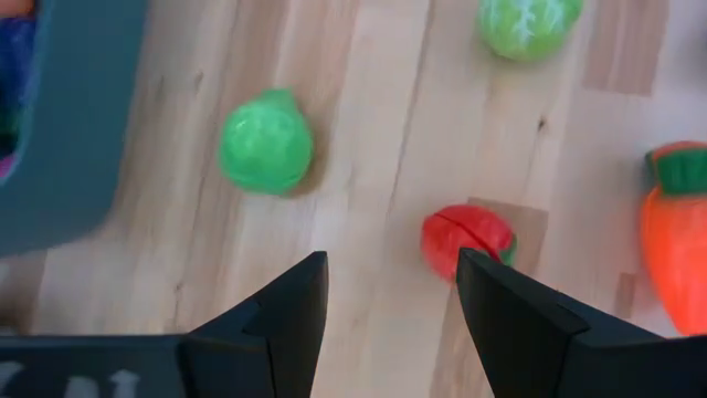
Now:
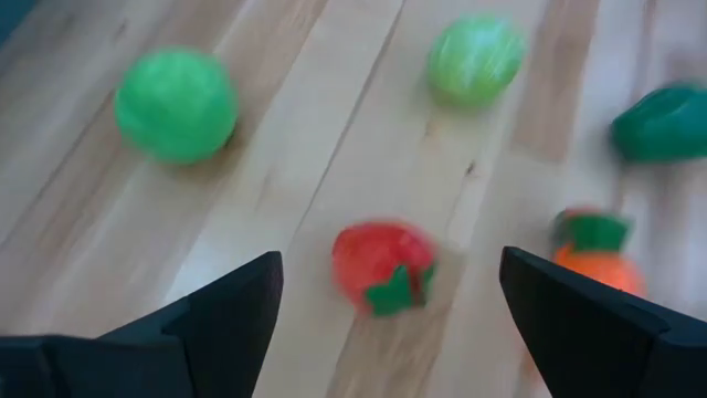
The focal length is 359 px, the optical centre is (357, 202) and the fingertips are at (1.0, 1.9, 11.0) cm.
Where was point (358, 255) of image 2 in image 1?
[443, 245]
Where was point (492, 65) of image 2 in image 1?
[549, 17]
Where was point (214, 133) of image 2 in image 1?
[298, 162]
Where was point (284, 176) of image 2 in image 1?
[365, 175]
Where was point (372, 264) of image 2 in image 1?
[457, 253]
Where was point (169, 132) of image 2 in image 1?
[266, 177]
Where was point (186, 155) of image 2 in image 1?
[283, 188]
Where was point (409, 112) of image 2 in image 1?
[467, 81]
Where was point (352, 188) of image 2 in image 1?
[428, 171]
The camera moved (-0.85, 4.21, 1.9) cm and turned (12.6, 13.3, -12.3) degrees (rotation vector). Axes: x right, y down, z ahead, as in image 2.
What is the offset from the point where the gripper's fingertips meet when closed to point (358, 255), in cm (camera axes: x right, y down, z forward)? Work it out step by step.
In image 1: (443, 245)
Lens distortion: small
With the camera's turn undone = (443, 245) rotated by (-12.6, -13.3, 12.3) degrees = (341, 335)
Parallax in y = 335 - 255 = 80 px
Pixels from centre = 335 - 202 = 133 px
Depth = (focal length × move down - pixels from centre × move ahead) / parallax = (359 × 4.21 - 133 × 1.9) / 80 = (1511.39 - 252.7) / 80 = 1258.69 / 80 = 15.7 cm
Right of the camera = (x - centre x) × depth / focal length = (358 - 357) × 15.7 / 359 = 0.0 cm
Down from the camera = (y - centre y) × depth / focal length = (255 - 202) × 15.7 / 359 = 2.3 cm
From the fingertips = (right, down, depth) - fingertips = (0.0, 2.3, 15.7) - (1.0, 1.9, 11.0) = (-1.0, 0.4, 4.7) cm
Between the fingers? no
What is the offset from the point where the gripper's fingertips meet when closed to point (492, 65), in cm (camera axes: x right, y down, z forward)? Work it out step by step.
In image 1: (549, 17)
Lens distortion: small
With the camera's turn undone = (549, 17) rotated by (-12.6, -13.3, 12.3) degrees = (464, 149)
Parallax in y = 149 - 65 = 84 px
Pixels from centre = 149 - 202 = -53 px
Depth = (focal length × move down - pixels from centre × move ahead) / parallax = (359 × 4.21 - (-53) × 1.9) / 84 = (1511.39 - (-100.7)) / 84 = 1612.09 / 84 = 19.2 cm
Right of the camera = (x - centre x) × depth / focal length = (492 - 357) × 19.2 / 359 = 7.2 cm
Down from the camera = (y - centre y) × depth / focal length = (65 - 202) × 19.2 / 359 = -7.3 cm
From the fingertips = (right, down, depth) - fingertips = (7.2, -7.3, 19.2) - (1.0, 1.9, 11.0) = (6.2, -9.2, 8.2) cm
Between the fingers? no
